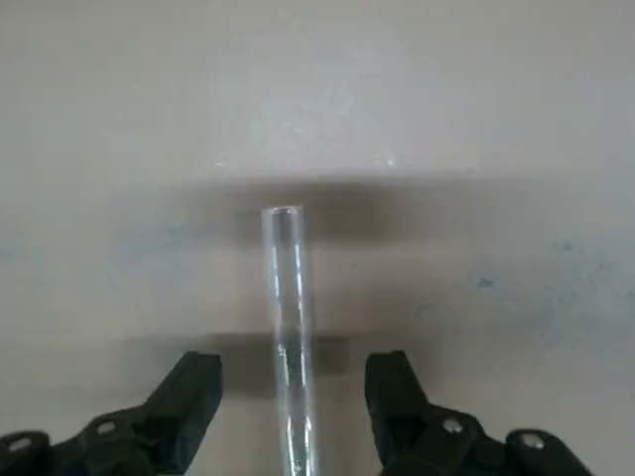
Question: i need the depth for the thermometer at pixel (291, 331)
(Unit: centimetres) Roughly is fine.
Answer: Approximately 18 centimetres.

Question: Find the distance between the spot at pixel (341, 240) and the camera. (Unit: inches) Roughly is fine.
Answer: It's 7 inches away.

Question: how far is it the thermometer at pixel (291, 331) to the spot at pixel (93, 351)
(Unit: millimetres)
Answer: ~98 millimetres

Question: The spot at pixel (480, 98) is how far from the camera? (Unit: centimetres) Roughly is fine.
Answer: 16 centimetres, roughly.

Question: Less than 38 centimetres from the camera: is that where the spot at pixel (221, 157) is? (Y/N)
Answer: Y

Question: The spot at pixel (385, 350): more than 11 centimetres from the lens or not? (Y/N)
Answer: Y

